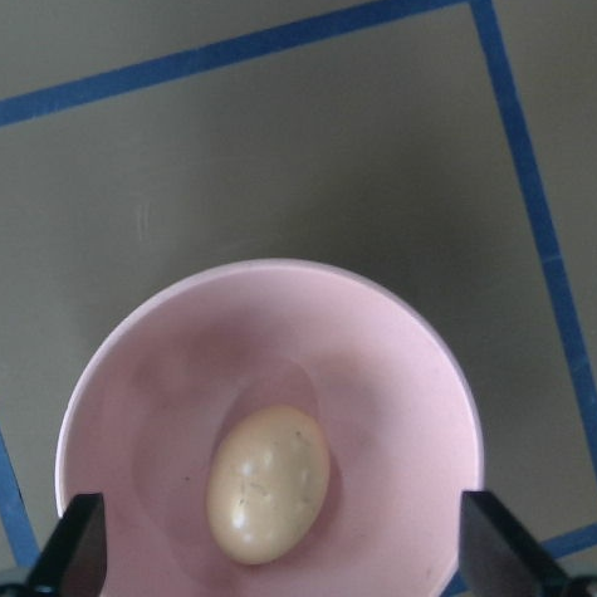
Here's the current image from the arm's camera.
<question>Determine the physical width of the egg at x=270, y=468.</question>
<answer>4.3cm</answer>
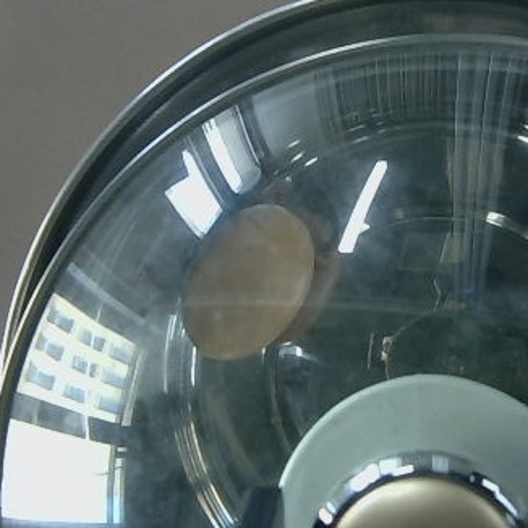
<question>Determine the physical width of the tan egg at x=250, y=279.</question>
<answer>3.3cm</answer>
